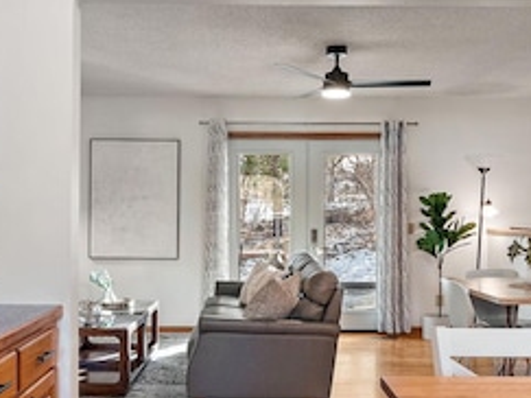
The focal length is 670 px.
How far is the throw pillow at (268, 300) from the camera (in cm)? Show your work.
Opposite edges: (246, 299), (298, 299)
True span ~ 31.4 cm
Span in pixels = 298 - 246 = 52 px
Depth = focal length * true span / span in pixels = 670 * 31.4 / 52 = 404.6 cm
